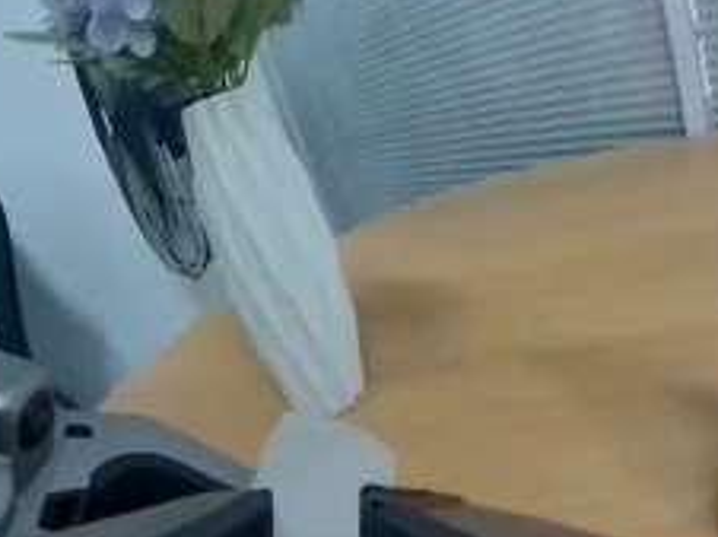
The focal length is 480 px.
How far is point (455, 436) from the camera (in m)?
0.25
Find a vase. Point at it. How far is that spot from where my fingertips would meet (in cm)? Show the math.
Where the fingertips would meet: at (281, 480), depth ≈ 10.7 cm
Vase: at (255, 192), depth ≈ 25.7 cm
Ahead = object depth - fingertip depth = 25.7 - 10.7 = 15.0 cm
Right of the fingertips ≈ -2.3 cm
Down from the fingertips ≈ -8.7 cm
Total distance = √(ahead² + right² + down²) = √(15.0² + (-2.3)² + (-8.7)²) = 17.5 cm
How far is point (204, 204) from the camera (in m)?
0.27
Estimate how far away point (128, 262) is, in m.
1.35
